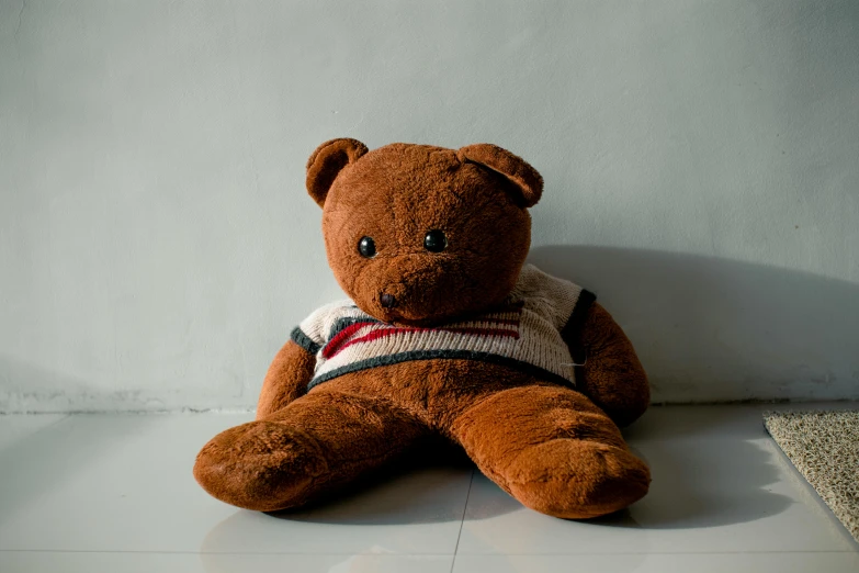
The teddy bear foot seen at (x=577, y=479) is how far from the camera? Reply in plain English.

Approximately 104 cm.

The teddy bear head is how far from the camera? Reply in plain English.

Approximately 119 cm.

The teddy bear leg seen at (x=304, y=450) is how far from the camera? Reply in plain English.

Approximately 109 cm.

